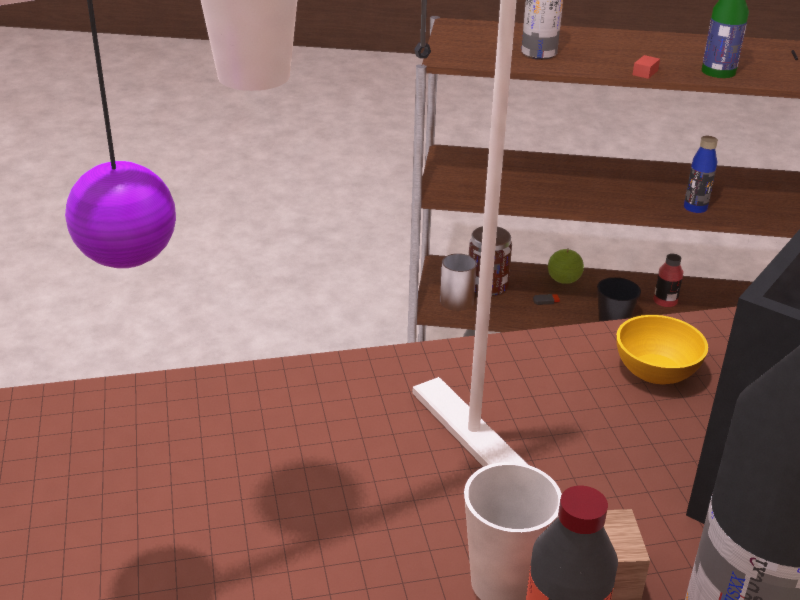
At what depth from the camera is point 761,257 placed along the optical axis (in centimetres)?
291.9

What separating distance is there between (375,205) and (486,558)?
2400mm

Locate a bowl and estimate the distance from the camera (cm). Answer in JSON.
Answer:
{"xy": [661, 348], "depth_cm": 106.3}

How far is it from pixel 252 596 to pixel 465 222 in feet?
7.570

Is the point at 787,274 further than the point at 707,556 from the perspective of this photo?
Yes

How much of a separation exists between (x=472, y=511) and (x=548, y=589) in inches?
3.60

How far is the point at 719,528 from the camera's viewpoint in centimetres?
66.2

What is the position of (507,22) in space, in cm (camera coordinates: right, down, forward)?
(7.5, -19.4, 73.5)

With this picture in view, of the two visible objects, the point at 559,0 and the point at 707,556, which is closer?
the point at 707,556

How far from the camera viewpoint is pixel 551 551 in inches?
26.61

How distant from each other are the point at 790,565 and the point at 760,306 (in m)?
0.196

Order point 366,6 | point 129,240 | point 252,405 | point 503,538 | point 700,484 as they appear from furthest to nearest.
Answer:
point 366,6 → point 252,405 → point 700,484 → point 503,538 → point 129,240

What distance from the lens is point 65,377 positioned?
7.909ft

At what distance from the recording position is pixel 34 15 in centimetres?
425.1

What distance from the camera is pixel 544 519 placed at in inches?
31.20

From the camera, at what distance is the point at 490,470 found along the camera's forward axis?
31.16 inches

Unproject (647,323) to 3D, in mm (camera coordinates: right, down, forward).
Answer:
(250, 24, 1062)

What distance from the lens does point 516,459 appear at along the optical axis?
91.7 cm

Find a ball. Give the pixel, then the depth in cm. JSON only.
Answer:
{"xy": [120, 214], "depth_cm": 62.4}
